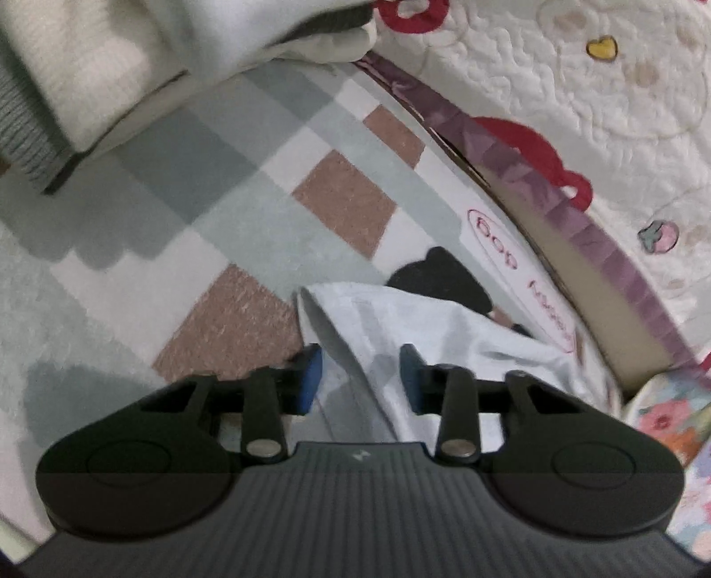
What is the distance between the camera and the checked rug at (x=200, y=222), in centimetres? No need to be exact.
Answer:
16cm
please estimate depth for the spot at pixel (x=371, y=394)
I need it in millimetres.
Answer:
169mm
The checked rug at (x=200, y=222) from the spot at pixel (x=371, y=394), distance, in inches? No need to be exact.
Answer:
5in
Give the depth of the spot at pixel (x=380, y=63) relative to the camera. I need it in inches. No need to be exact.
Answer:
13in
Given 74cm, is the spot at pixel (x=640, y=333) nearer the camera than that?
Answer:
Yes
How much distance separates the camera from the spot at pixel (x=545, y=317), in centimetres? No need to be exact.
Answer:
38cm
